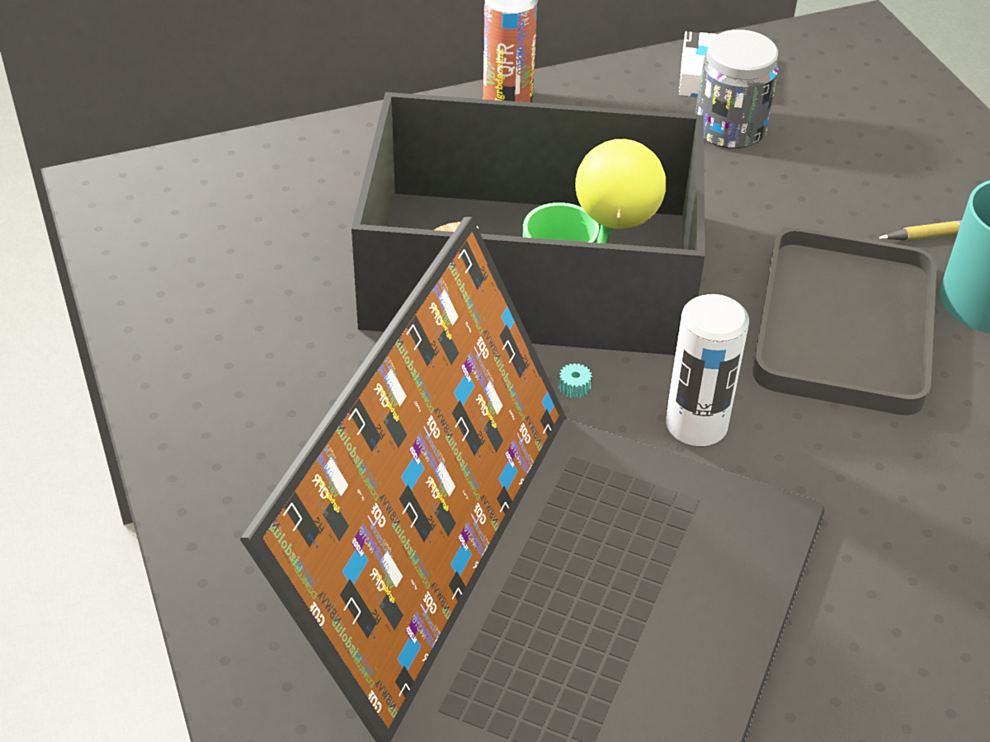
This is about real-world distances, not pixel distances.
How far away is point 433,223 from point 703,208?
289 mm

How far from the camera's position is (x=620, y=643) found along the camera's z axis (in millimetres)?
1092

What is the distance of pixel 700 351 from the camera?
3.817 ft

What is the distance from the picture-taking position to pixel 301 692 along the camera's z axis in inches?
42.20

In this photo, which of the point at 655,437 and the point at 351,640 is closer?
the point at 351,640

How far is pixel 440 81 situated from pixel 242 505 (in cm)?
79.9

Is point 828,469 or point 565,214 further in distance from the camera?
point 565,214

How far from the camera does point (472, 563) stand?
112.4cm

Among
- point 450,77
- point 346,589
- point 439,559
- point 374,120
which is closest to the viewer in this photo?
point 346,589

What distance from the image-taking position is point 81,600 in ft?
6.829

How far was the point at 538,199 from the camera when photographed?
57.31 inches

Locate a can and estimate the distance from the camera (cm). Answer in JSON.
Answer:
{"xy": [706, 369], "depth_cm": 117.4}

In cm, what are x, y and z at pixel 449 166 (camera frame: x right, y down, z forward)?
(-4.5, -20.0, 143.7)

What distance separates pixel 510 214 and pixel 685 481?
37.5 centimetres

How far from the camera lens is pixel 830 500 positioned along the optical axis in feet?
3.965

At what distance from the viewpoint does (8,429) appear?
7.553ft

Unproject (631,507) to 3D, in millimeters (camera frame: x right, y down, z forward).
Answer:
(110, 110, 1182)

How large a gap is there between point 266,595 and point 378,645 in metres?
0.145

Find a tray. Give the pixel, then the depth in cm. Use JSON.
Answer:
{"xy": [848, 321], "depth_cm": 135.2}
